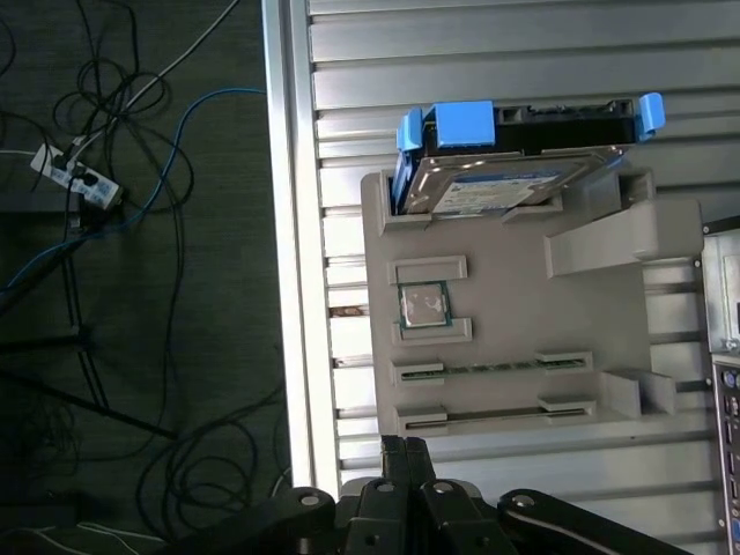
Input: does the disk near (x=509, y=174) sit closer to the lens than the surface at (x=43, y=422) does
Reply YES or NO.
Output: YES
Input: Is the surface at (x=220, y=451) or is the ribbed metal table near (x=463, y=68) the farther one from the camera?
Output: The surface at (x=220, y=451), I'd say.
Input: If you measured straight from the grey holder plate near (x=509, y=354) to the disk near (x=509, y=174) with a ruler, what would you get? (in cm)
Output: Around 16.4 cm, point to point.
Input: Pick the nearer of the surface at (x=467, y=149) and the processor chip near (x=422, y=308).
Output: Looks like the surface at (x=467, y=149).
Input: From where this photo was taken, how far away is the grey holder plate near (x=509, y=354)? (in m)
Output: Looks like 0.354 m.
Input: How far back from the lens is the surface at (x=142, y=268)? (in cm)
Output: Depth: 118.2 cm.
